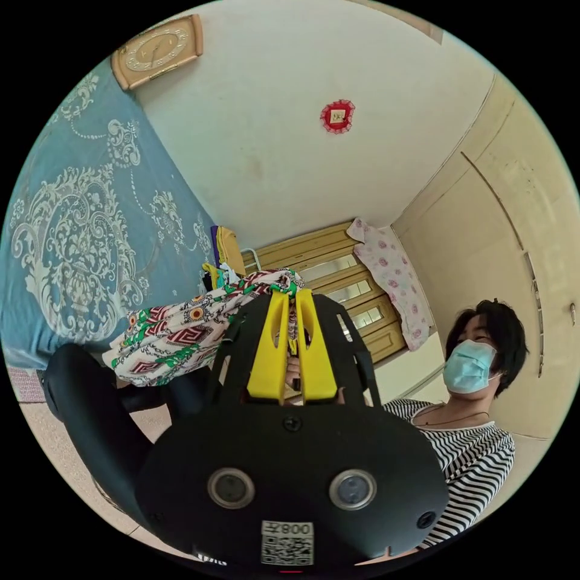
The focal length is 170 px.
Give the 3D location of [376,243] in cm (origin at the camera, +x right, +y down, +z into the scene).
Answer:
(136.6, -84.1, 246.2)

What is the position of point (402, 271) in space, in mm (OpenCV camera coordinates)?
(1763, -388, 2349)

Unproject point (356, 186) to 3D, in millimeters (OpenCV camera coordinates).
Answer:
(835, -1404, 1829)

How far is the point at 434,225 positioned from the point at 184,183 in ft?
11.700

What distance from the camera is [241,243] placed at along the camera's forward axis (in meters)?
2.261

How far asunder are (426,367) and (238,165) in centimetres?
370.1

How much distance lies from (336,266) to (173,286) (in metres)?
2.219

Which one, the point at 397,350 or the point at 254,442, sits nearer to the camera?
the point at 254,442

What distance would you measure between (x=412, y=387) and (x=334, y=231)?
2.885 meters

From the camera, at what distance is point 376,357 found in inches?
86.68

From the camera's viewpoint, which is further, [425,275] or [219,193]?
[425,275]

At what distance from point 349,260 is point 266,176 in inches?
67.19

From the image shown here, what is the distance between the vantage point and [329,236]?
2.536m

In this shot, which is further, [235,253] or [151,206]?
[235,253]

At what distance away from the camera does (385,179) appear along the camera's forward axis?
176.5 centimetres

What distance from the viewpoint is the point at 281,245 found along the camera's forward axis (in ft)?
8.358

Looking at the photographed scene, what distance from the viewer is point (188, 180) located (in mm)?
1040

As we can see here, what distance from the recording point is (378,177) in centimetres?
170.4

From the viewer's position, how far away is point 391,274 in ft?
7.588

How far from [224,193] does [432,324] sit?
392.4cm

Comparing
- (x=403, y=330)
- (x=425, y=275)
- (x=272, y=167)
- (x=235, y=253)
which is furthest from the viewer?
(x=425, y=275)

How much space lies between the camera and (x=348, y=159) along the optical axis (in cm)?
137.1

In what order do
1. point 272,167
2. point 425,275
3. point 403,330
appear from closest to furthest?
point 272,167 → point 403,330 → point 425,275
